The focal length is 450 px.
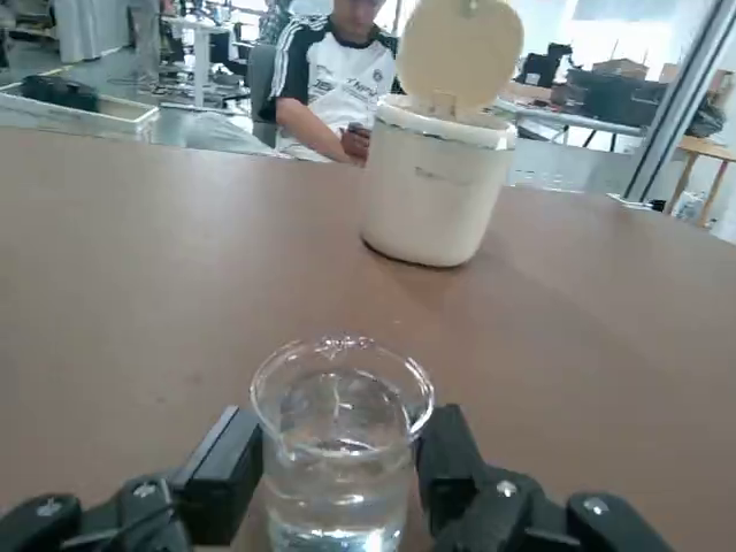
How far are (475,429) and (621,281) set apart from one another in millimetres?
327

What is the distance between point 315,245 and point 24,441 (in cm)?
27.5

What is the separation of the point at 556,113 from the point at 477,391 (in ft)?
7.72

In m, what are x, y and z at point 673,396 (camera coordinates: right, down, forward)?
(0.218, 0.084, 0.319)

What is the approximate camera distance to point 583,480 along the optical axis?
9.38 inches

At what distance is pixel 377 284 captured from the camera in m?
0.39

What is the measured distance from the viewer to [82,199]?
1.409ft

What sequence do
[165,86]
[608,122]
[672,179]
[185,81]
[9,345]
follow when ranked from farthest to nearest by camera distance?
[185,81] > [165,86] > [672,179] > [608,122] > [9,345]

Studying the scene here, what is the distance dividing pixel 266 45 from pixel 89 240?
120.0 cm

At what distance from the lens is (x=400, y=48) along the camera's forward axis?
0.42 meters

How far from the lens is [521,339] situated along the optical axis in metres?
0.35

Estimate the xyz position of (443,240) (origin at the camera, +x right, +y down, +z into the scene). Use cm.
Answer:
(6.7, -3.7, 41.4)

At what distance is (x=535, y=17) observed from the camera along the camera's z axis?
4840 millimetres

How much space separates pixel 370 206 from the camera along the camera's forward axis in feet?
1.40

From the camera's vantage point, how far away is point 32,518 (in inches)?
3.38

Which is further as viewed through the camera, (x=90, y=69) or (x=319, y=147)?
(x=90, y=69)

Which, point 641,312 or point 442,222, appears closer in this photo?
point 442,222

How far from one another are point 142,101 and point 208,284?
4612 millimetres

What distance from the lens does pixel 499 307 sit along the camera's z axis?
387 mm

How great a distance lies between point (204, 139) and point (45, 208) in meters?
0.58

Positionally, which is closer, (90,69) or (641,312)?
(641,312)

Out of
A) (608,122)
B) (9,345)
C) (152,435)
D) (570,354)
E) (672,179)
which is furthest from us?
(672,179)

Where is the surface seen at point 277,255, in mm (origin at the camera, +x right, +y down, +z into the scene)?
(-84, -22, 399)
